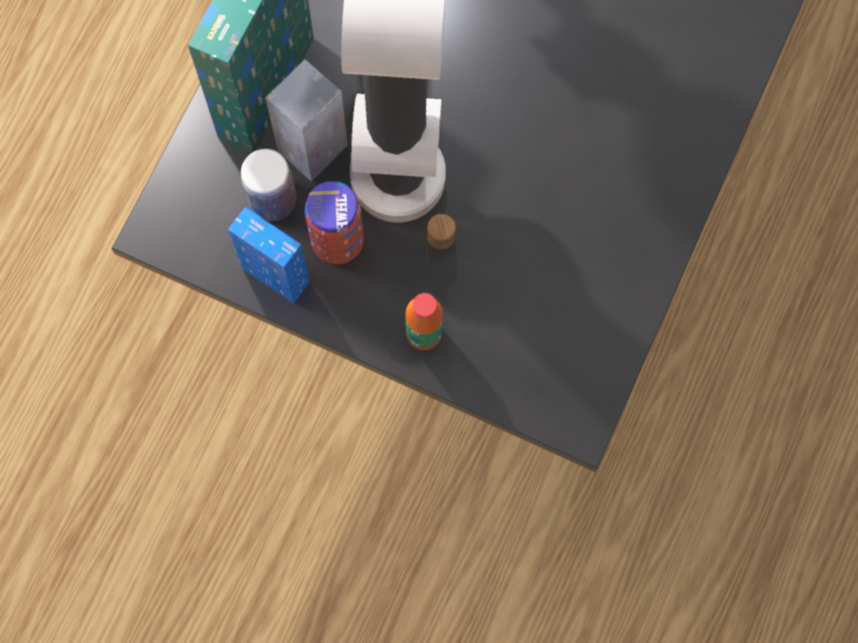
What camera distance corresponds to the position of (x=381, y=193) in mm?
2227

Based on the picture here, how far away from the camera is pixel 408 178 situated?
2165mm

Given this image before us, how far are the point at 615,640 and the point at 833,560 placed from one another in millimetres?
430

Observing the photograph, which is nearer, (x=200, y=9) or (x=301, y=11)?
(x=301, y=11)

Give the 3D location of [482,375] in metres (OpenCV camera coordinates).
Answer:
(0.072, 0.074, 2.199)

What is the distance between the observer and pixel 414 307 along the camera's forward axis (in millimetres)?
2069

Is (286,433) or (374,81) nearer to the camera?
(374,81)

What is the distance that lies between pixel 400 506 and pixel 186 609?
0.433 m

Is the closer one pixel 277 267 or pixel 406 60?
pixel 406 60

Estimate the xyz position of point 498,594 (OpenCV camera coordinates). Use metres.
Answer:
(0.126, 0.499, 2.945)

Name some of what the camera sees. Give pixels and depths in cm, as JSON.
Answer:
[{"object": "bottle", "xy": [424, 321], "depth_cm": 209.0}, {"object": "cylinder", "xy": [441, 231], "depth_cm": 220.5}]

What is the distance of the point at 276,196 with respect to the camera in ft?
7.077

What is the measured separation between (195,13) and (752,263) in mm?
1206

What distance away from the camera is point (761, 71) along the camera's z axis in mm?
2315

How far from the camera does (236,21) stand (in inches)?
78.36

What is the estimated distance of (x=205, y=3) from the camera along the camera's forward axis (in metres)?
3.238

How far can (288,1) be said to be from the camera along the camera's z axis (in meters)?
2.112

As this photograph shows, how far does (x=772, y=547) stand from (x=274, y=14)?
57.74 inches
